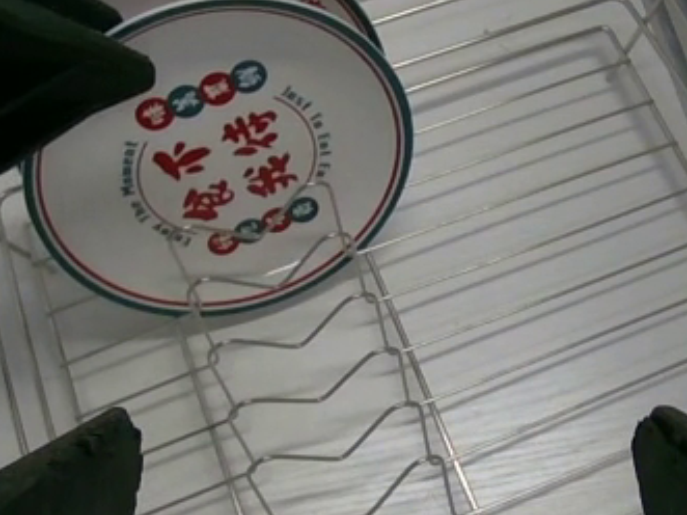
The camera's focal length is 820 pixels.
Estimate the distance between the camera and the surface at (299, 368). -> 17.5 inches
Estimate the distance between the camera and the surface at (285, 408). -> 17.2 inches
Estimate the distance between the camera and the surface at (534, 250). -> 18.3 inches
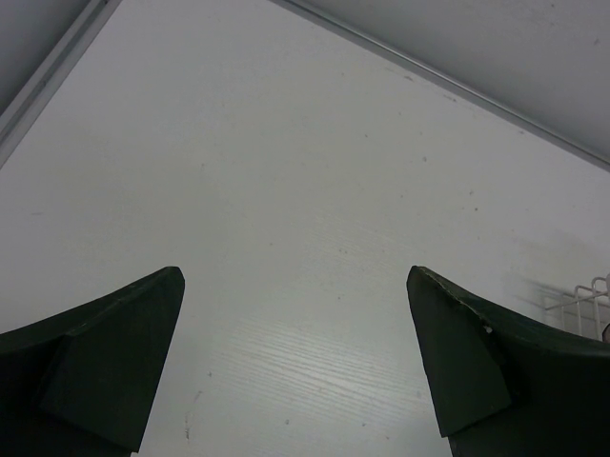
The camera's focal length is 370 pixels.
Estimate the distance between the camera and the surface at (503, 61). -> 24.3 inches
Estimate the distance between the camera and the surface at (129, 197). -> 15.4 inches
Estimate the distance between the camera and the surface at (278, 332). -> 15.6 inches
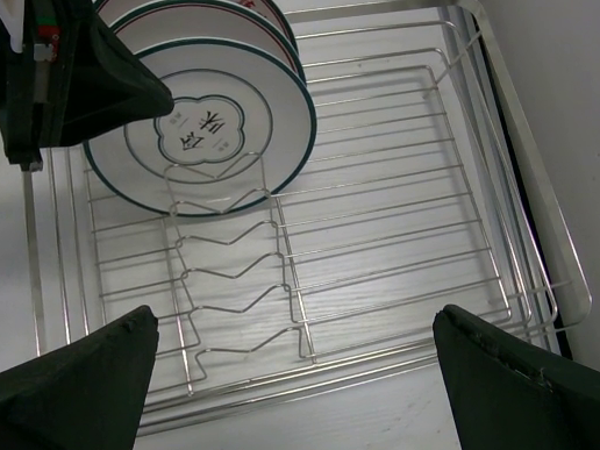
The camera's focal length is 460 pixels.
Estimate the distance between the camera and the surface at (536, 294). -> 18.0 inches
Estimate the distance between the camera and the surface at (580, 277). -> 13.7 inches
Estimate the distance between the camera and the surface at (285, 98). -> 13.9 inches
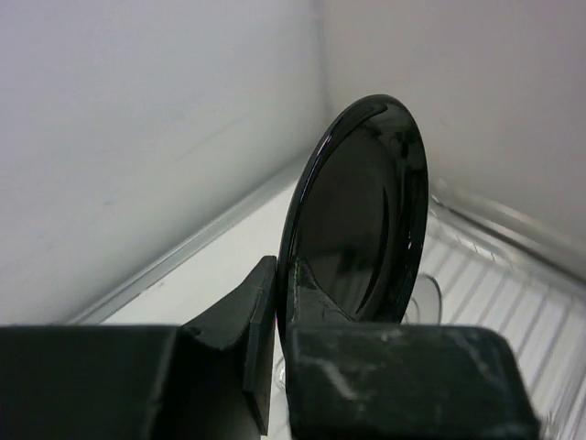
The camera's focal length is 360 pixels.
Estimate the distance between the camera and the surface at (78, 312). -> 24.1 inches
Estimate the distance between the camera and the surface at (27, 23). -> 15.6 inches
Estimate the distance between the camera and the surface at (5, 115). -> 16.5 inches
